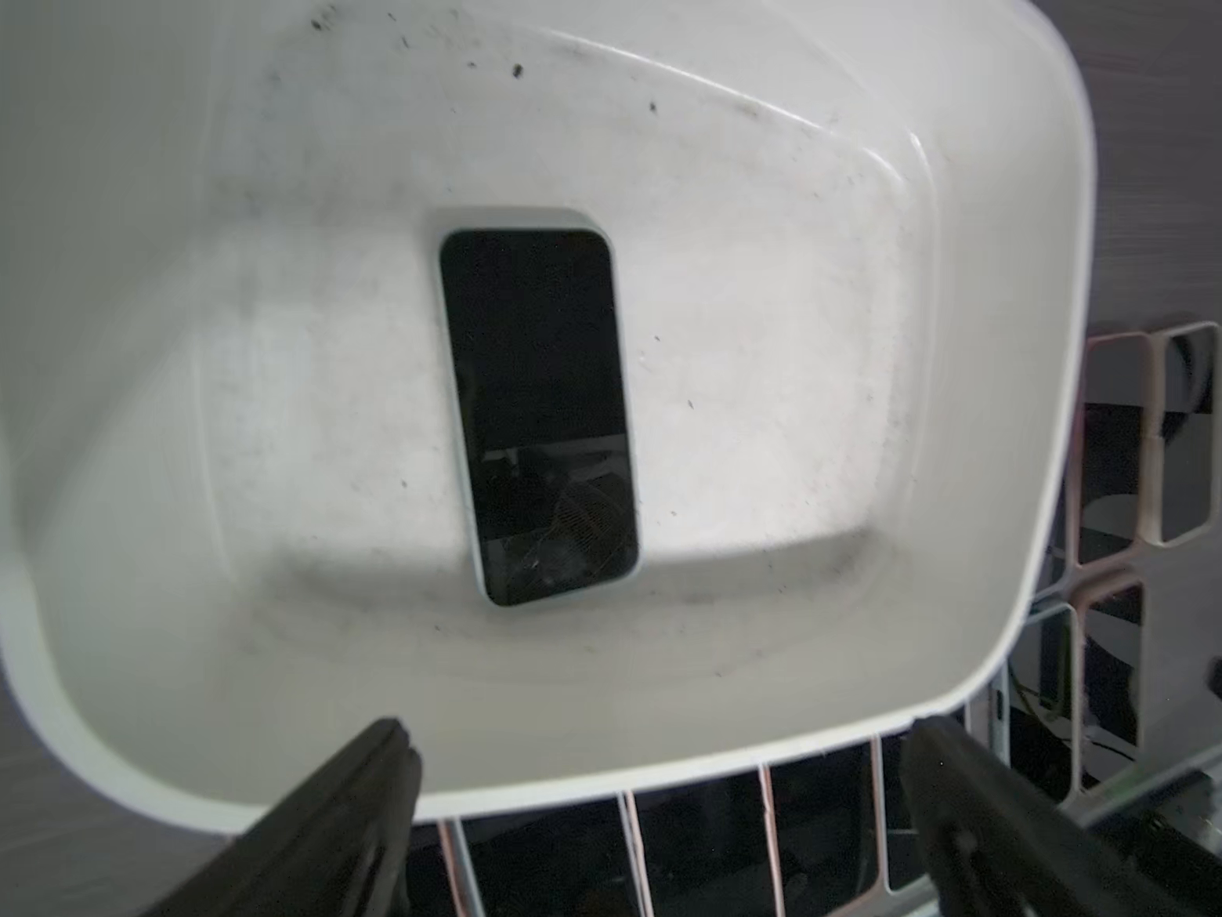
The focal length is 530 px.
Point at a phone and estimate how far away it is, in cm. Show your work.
Pixel: (529, 288)
Endpoints: (462, 420), (624, 400)
Size in pixels = sqrt((624 - 462)**2 + (420 - 400)**2) = 163 px
Physical size ~ 6.9 cm
Distance from the camera = focal length * physical size / size in pixels = 530 * 6.9 / 163 = 22.4 cm
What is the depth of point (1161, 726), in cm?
43.3
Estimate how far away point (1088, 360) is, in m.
0.347
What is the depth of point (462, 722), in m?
0.187
